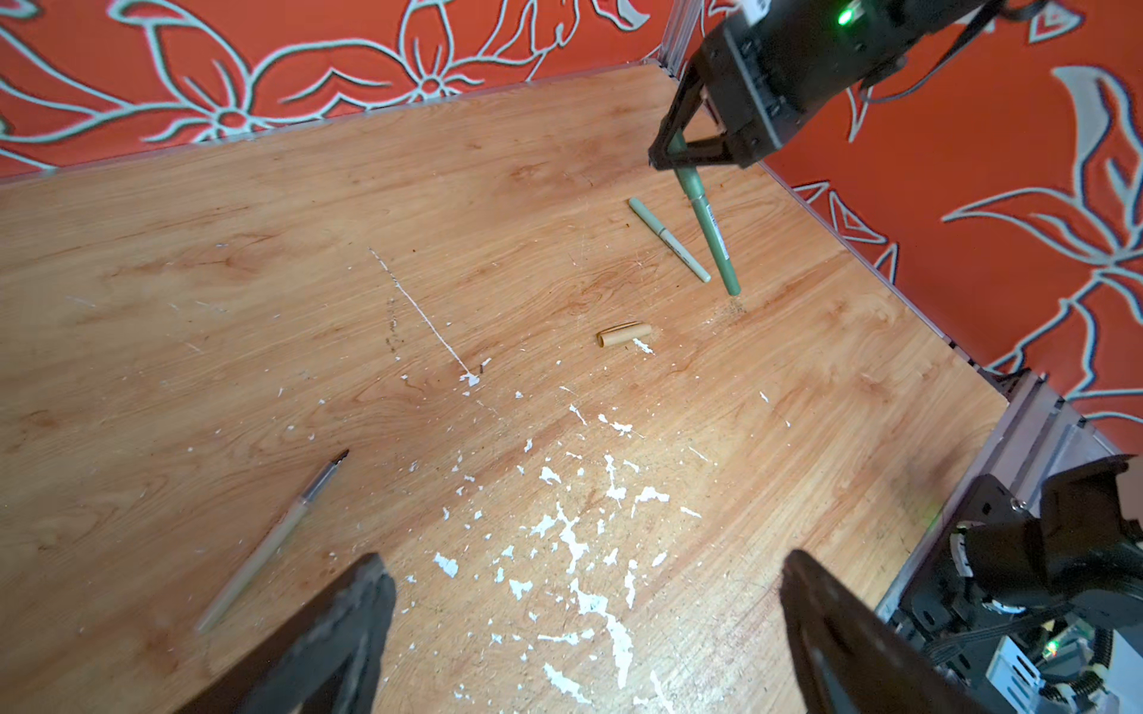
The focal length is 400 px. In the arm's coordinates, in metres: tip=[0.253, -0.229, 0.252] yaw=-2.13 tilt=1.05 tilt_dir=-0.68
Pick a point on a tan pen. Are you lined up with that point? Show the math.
Tan pen: pixel (303, 501)
Spot straight below the gripper: (510, 600)
Gap right in the picture ~ -0.153 m
Gap up in the picture ~ 0.055 m
Picture right, in the arm's axes = (cos(yaw), sin(yaw)) = (cos(-2.13), sin(-2.13)) = (-0.531, -0.848)
Picture up, in the arm's axes = (-sin(yaw), cos(yaw)) = (0.848, -0.531)
Move = gap right * picture right + gap up * picture up = -0.153 * (-0.531, -0.848) + 0.055 * (0.848, -0.531) = (0.128, 0.101) m
Goal = tip + move = (0.253, -0.229) + (0.128, 0.101) = (0.381, -0.128) m
Length of the move = sqrt(0.128**2 + 0.101**2) = 0.163 m
Lined up (within 0.02 m)? 0.163 >= 0.02, so no
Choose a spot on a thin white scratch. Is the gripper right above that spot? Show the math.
Thin white scratch: pixel (466, 375)
Spot straight below the gripper: (510, 600)
Gap right in the picture ~ -0.055 m
Gap up in the picture ~ 0.165 m
Picture right, in the arm's axes = (cos(yaw), sin(yaw)) = (cos(-2.13), sin(-2.13)) = (-0.531, -0.848)
Picture up, in the arm's axes = (-sin(yaw), cos(yaw)) = (0.848, -0.531)
Move = gap right * picture right + gap up * picture up = -0.055 * (-0.531, -0.848) + 0.165 * (0.848, -0.531) = (0.169, -0.041) m
Goal = tip + move = (0.253, -0.229) + (0.169, -0.041) = (0.422, -0.270) m
Length of the move = sqrt(0.169**2 + (-0.041)**2) = 0.174 m
Lined up (within 0.02 m)? 0.174 >= 0.02, so no
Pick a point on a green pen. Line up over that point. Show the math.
Green pen: pixel (688, 174)
Spot straight below the gripper: (510, 600)
Gap right in the picture ~ 0.096 m
Gap up in the picture ~ 0.249 m
Picture right, in the arm's axes = (cos(yaw), sin(yaw)) = (cos(-2.13), sin(-2.13)) = (-0.531, -0.848)
Picture up, in the arm's axes = (-sin(yaw), cos(yaw)) = (0.848, -0.531)
Move = gap right * picture right + gap up * picture up = 0.096 * (-0.531, -0.848) + 0.249 * (0.848, -0.531) = (0.160, -0.214) m
Goal = tip + move = (0.253, -0.229) + (0.160, -0.214) = (0.413, -0.443) m
Length of the move = sqrt(0.160**2 + (-0.214)**2) = 0.267 m
Lined up before the move (within 0.02 m)? 0.267 >= 0.02, so no
